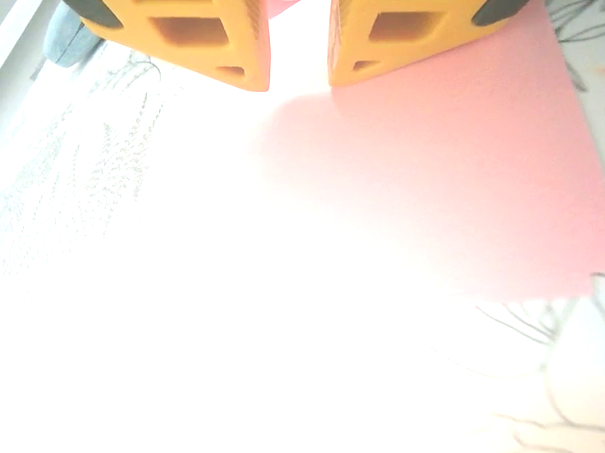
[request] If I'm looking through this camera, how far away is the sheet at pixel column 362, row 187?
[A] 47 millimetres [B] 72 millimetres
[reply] [B] 72 millimetres
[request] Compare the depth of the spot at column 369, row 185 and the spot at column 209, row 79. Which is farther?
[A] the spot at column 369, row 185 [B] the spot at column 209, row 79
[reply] [B] the spot at column 209, row 79
